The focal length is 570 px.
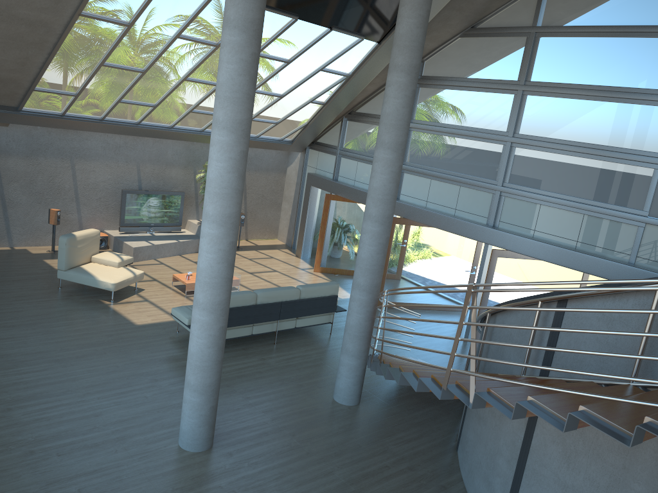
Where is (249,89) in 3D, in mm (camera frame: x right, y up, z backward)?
(-756, 1497, -5431)

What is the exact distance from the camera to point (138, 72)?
32.9 feet

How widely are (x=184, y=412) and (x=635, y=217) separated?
7.07 metres

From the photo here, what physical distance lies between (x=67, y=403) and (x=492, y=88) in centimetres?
848

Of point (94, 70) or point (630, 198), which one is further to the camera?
point (94, 70)

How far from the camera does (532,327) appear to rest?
10.9 ft

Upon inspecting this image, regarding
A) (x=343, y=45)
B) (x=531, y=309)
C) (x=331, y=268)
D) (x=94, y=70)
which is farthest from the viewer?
(x=331, y=268)

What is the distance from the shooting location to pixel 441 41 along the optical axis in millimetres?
11055

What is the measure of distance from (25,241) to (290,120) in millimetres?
6517

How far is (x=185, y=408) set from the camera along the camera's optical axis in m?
6.14

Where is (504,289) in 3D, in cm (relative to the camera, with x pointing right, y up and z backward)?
(109, -27, -355)

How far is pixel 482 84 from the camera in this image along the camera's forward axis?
413 inches

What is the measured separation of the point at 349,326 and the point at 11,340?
190 inches

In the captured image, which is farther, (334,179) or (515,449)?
(334,179)

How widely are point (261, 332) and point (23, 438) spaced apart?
12.9ft

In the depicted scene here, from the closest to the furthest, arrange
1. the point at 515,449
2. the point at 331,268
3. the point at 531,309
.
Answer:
the point at 531,309
the point at 515,449
the point at 331,268

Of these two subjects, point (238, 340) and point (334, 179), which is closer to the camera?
point (238, 340)

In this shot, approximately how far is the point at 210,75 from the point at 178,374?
5720 mm

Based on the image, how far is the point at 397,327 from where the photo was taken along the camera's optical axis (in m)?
11.1

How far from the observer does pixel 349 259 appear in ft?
46.7

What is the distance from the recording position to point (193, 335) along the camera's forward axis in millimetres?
5949

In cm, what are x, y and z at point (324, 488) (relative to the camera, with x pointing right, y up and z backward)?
(-5, -252, -592)

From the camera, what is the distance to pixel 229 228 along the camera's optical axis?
5696 millimetres
